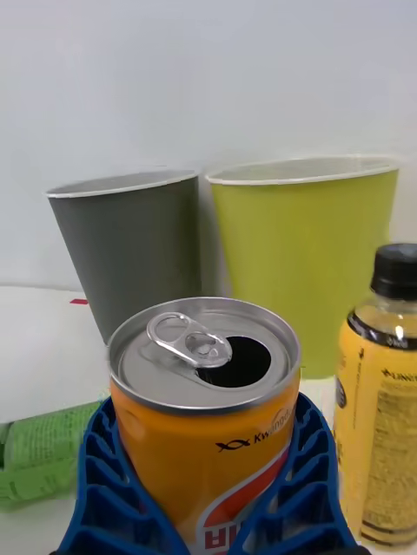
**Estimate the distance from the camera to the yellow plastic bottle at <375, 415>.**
187 mm

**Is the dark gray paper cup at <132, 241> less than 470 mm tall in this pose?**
yes

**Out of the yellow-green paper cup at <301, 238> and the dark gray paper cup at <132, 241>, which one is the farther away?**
the dark gray paper cup

